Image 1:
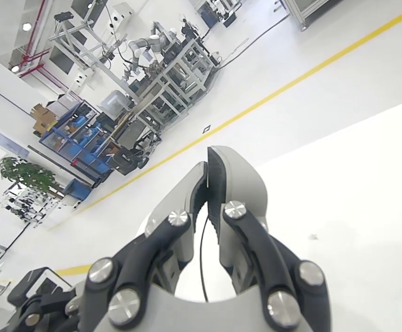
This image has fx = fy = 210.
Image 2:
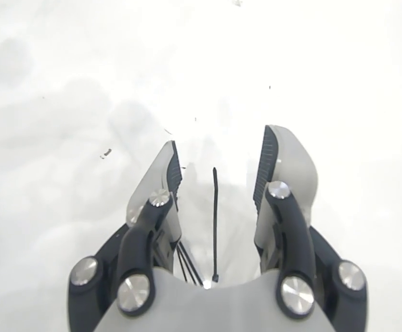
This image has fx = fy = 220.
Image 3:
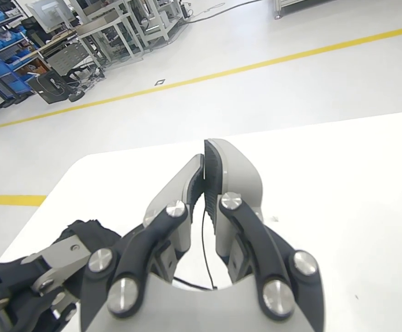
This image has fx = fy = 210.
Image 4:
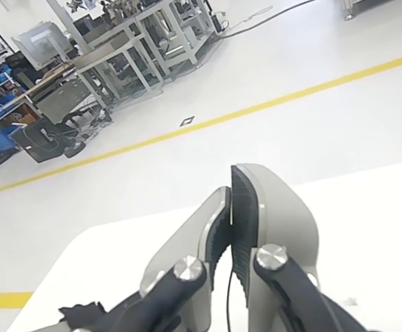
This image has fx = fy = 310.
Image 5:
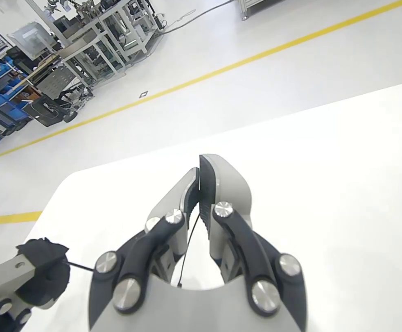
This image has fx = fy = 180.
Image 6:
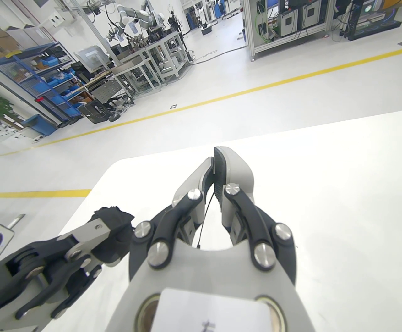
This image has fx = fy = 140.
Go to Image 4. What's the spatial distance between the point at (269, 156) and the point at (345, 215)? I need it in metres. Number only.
1.38
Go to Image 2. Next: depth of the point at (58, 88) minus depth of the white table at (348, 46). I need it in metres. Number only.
0.05
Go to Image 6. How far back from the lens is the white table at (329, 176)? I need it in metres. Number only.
0.26
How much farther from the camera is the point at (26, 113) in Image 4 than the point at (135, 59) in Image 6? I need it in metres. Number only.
1.28
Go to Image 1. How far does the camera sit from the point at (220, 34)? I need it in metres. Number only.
6.75
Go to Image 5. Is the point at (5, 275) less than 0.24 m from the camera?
Yes
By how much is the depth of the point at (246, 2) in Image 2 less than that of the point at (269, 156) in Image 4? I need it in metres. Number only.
1.49
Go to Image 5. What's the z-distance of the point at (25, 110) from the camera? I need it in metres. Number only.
3.09
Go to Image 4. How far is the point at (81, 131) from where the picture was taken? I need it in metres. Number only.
3.92
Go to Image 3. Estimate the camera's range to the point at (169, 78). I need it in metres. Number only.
2.37
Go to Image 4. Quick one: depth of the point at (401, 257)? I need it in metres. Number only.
0.27
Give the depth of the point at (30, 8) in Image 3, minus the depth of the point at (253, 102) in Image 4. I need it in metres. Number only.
0.54
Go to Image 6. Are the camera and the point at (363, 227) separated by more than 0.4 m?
No
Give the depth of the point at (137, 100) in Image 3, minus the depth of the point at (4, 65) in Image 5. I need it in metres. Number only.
-1.33
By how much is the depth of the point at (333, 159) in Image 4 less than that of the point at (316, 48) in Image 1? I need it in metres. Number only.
0.57
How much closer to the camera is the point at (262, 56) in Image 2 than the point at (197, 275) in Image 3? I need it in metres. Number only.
0.07
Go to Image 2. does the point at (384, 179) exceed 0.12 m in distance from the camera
Yes
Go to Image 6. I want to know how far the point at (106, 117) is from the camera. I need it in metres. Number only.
3.09
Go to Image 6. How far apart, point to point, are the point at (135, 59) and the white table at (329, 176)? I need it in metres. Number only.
4.13
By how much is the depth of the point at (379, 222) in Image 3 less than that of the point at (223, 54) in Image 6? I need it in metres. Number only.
3.33
